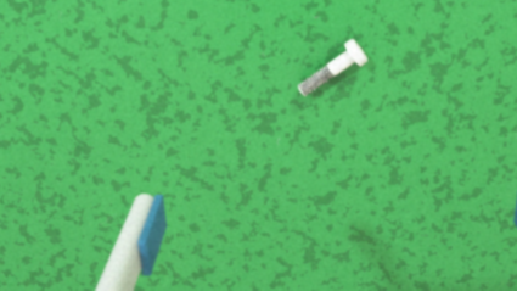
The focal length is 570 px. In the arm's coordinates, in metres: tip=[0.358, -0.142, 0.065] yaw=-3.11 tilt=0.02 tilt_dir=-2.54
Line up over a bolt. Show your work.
Bolt: pixel (335, 67)
Spot straight below the gripper: (316, 59)
Offset right in the image ≈ 0.008 m
Offset up in the image ≈ -0.001 m
Image right, in the arm's axes = (cos(yaw), sin(yaw)) = (cos(-3.11), sin(-3.11)) = (-1.000, -0.032)
Image up, in the arm's axes = (-sin(yaw), cos(yaw)) = (0.032, -1.000)
Move = offset right × image right + offset up × image up = 0.008 × (-1.000, -0.032) + (-0.001) × (0.032, -1.000) = (-0.008, 0.001) m
Target = tip + move = (0.358, -0.142) + (-0.008, 0.001) = (0.350, -0.141) m
Distance to move = √((-0.008)² + 0.001²) = 0.008 m
Lined up to begin with (within 0.02 m)? 0.008 < 0.02, so yes
